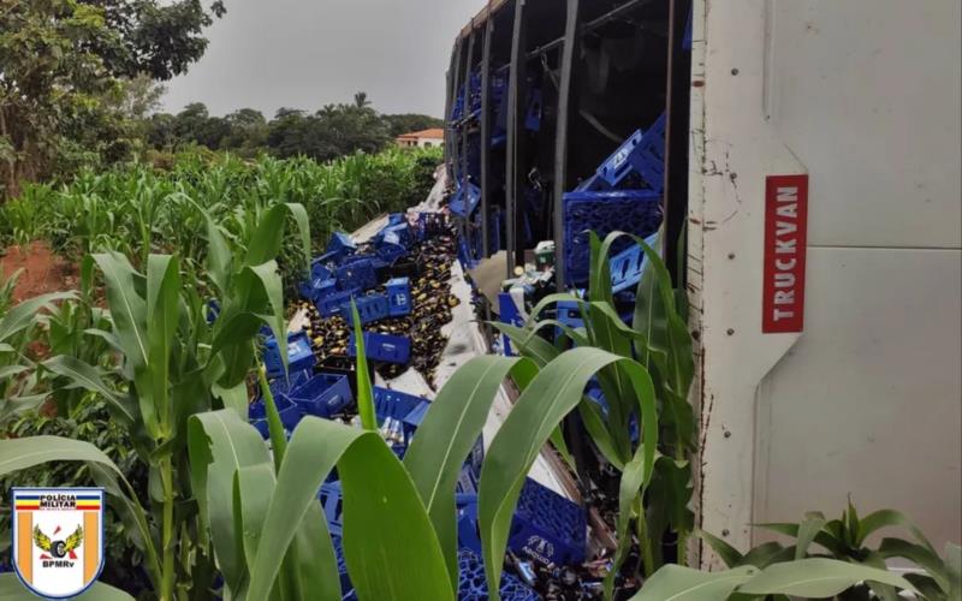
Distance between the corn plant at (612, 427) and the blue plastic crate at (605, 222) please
Around 1.35 m.

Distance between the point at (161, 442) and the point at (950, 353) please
Around 2.44 m.

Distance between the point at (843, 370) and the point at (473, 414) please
Around 1.15 m.

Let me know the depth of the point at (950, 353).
About 2.53 m.

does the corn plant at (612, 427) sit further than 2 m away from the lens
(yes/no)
yes

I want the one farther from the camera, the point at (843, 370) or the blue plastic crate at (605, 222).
The blue plastic crate at (605, 222) is further away.

